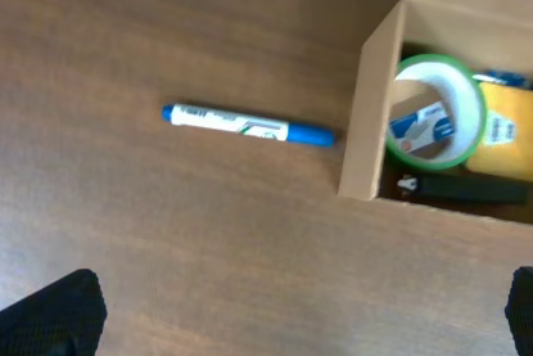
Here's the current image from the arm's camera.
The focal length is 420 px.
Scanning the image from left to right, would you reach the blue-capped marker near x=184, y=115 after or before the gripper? Before.
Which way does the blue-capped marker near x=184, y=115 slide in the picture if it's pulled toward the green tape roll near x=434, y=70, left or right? Right.
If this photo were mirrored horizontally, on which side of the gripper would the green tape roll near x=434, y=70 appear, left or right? Left.
